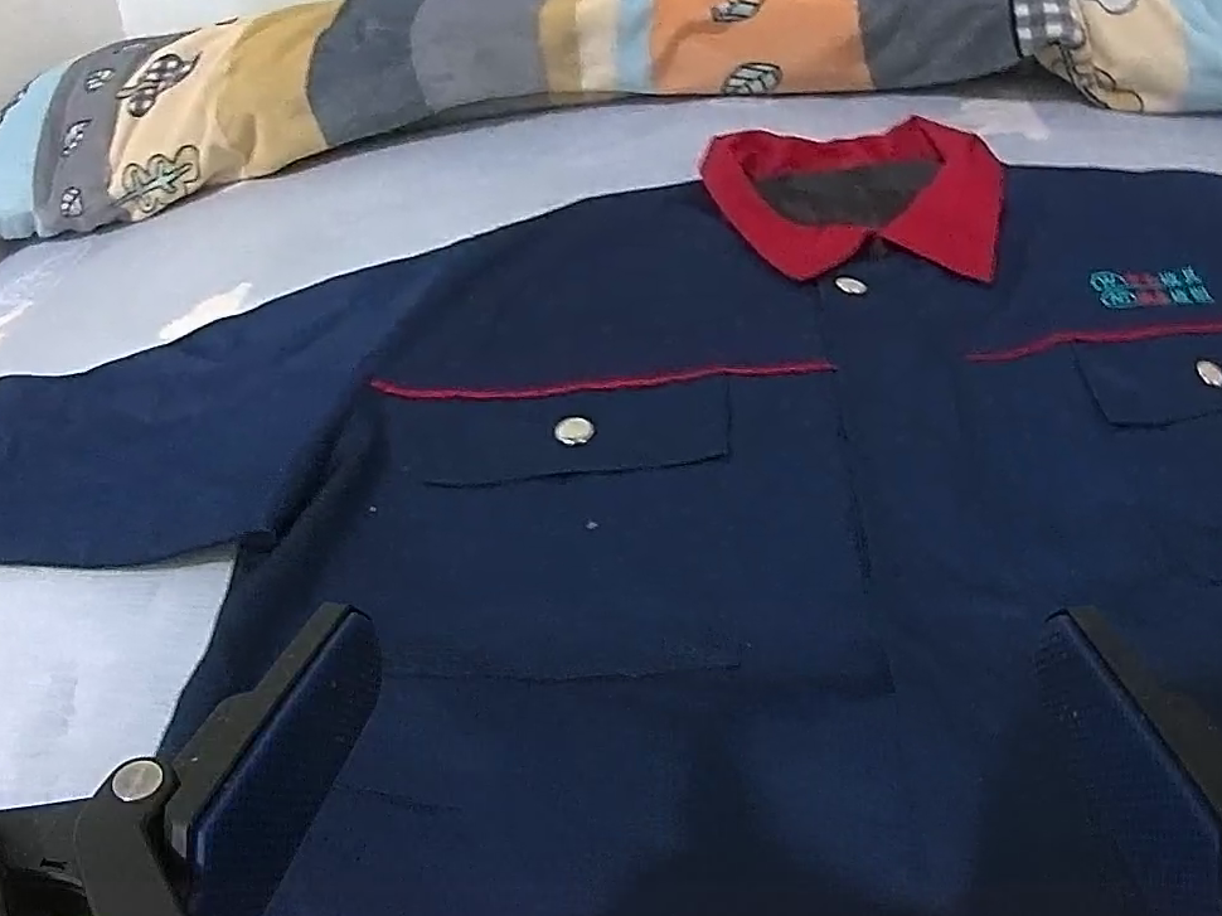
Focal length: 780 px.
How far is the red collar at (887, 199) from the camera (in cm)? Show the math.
Actual size ≈ 17.1 cm
Edges: (709, 198), (1003, 200)
Size in the image = √((1003 - 709)² + (200 - 198)²) = 294 px
Distance = focal length × actual size / size in the image = 780 × 17.1 / 294 = 45.4 cm
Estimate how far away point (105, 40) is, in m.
0.917
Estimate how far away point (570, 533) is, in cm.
27.6
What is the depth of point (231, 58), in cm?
61.2
